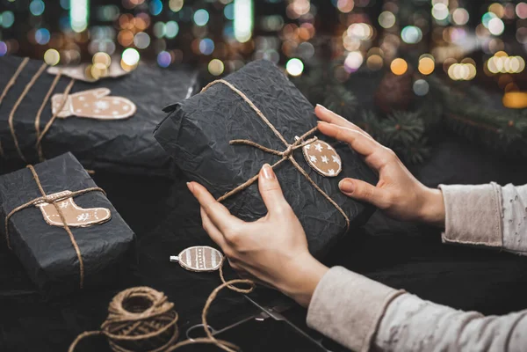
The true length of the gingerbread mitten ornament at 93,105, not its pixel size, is 10.5cm.
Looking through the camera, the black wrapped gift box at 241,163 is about 82.3cm away.
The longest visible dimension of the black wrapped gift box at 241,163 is 21.4cm.
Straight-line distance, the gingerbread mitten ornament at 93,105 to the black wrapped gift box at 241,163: 29.7cm.
